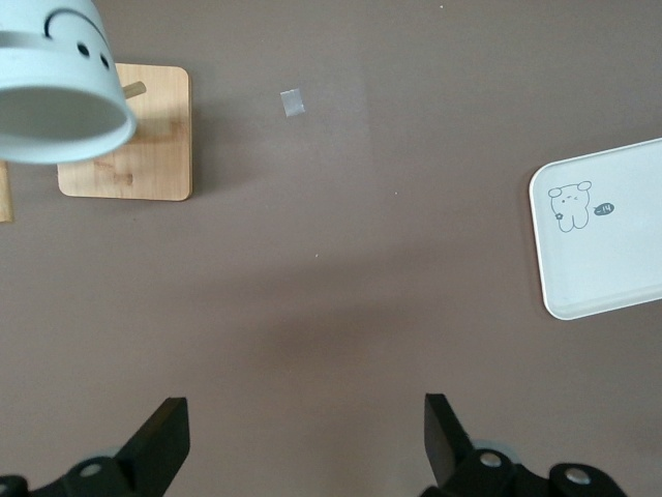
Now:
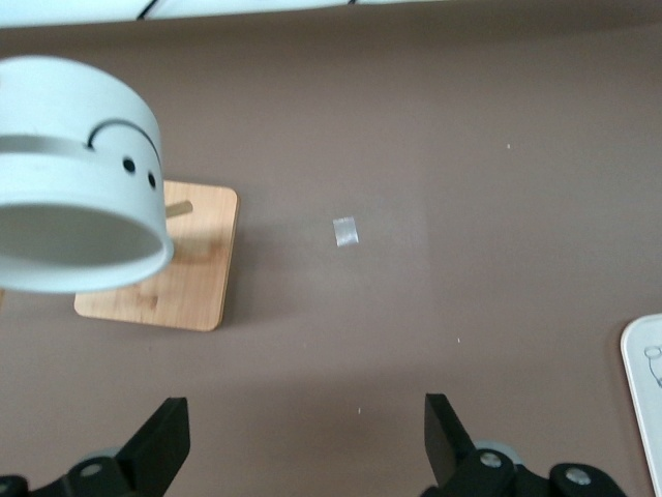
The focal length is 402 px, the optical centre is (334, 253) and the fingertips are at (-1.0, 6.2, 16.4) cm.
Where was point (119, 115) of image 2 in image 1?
[64, 4]
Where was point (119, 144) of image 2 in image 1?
[70, 31]
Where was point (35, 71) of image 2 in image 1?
out of view
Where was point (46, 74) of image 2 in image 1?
out of view
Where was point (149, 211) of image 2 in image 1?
[108, 88]
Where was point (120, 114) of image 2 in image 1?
[65, 3]
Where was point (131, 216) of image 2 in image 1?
[95, 93]
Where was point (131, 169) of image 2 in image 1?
[86, 53]
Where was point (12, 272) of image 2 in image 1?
[5, 147]
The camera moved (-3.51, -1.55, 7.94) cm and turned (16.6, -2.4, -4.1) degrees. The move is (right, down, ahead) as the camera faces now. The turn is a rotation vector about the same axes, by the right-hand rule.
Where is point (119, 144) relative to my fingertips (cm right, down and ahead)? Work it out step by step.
Match in image 1: (70, 31)
Lens distortion: small
Without the rotation = (70, 31) rotated by (-16.6, 2.4, 4.1) degrees = (130, 154)
Parallax in x = 130 - 119 = 11 px
Pixels from centre = 130 - 334 = -204 px
Depth = (focal length * move right - pixels from centre * move ahead) / parallax = (402 * (-3.51) - (-204) * 7.94) / 11 = (-1411.02 - (-1619.76)) / 11 = 208.74 / 11 = 19.0 cm
Right of the camera = (x - centre x) * depth / focal length = (119 - 334) * 19.0 / 402 = -10.2 cm
Down from the camera = (y - centre y) * depth / focal length = (144 - 253) * 19.0 / 402 = -5.2 cm
Offset = (right, down, depth) - fingertips = (-10.2, -5.2, 19.0) - (-1.0, 6.2, 16.4) = (-9.2, -11.4, 2.6) cm
Between the fingers? no
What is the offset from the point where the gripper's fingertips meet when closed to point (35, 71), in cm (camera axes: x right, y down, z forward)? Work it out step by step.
Match in image 1: out of view, so can't triangulate
Depth ≈ 18.0 cm
Right of the camera = (x - centre x) * depth / focal length = (35 - 334) * 18.0 / 402 = -13.4 cm
Down from the camera = (y - centre y) * depth / focal length = (71 - 253) * 18.0 / 402 = -8.1 cm
Offset = (right, down, depth) - fingertips = (-13.4, -8.1, 18.0) - (-1.0, 6.2, 16.4) = (-12.4, -14.3, 1.6) cm
Between the fingers? no
